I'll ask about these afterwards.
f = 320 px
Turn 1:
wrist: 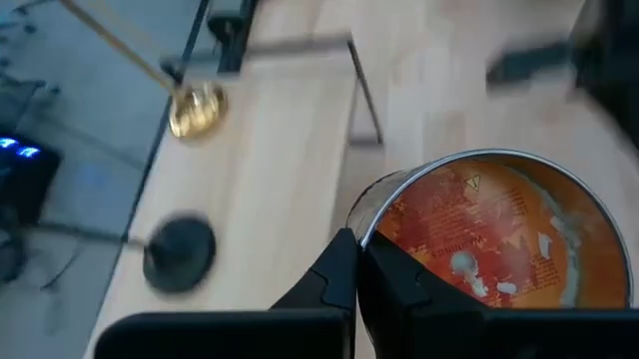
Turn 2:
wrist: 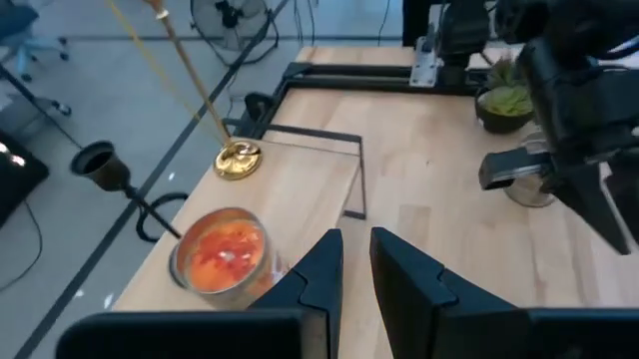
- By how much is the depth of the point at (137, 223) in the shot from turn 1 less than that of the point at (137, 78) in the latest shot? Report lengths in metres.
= 2.328
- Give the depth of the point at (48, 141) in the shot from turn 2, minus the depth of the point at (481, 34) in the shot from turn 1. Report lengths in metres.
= 1.849
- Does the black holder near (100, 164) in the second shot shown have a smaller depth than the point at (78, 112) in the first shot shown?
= Yes
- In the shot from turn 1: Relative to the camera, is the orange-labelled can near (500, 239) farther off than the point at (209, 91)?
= No
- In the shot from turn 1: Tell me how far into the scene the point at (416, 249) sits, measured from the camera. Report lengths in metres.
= 0.124
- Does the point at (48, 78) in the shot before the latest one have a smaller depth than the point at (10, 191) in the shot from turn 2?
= No
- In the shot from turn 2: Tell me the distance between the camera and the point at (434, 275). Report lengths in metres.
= 0.070
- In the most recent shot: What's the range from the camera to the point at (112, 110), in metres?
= 2.389
